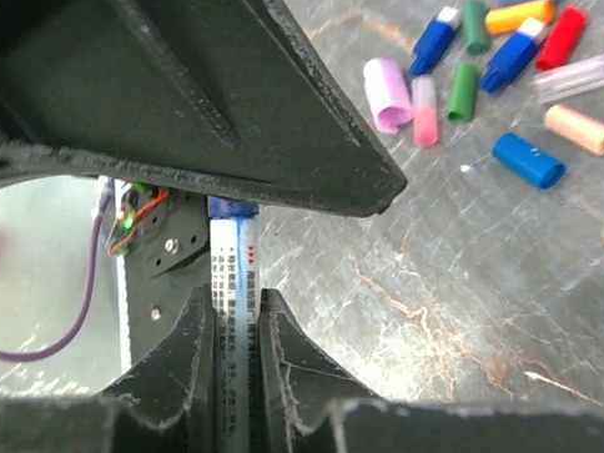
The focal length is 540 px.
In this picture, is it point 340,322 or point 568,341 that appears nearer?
point 568,341

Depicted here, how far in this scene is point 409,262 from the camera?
30.0 centimetres

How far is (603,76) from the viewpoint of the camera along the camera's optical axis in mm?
263

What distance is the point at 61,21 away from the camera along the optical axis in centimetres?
10.6

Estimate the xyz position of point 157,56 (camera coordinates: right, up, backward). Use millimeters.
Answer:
(-30, 35, -109)

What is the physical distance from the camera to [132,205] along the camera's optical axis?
46.5 cm

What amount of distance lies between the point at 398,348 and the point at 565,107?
14.5cm

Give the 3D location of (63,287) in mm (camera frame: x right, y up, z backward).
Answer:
(-233, -60, -504)

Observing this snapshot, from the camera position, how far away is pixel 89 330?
1.498 feet

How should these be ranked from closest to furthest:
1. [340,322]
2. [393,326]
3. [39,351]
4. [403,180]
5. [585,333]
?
1. [403,180]
2. [585,333]
3. [393,326]
4. [340,322]
5. [39,351]

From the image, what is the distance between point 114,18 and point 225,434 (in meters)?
0.09

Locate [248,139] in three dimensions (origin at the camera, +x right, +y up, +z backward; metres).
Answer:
(-0.012, 0.019, -0.116)

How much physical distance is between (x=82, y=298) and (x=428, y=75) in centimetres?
35.0

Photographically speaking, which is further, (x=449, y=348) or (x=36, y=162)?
(x=449, y=348)

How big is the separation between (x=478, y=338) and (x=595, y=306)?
0.05m

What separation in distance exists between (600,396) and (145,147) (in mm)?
214

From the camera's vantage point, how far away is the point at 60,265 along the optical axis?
0.52 meters

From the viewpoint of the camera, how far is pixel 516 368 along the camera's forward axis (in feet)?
0.83

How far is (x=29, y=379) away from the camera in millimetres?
490

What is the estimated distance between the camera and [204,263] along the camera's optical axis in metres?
0.39

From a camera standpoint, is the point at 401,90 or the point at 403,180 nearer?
the point at 403,180

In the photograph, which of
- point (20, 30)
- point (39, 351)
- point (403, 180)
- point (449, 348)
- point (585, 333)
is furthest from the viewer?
point (39, 351)

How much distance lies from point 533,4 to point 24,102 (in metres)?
0.27
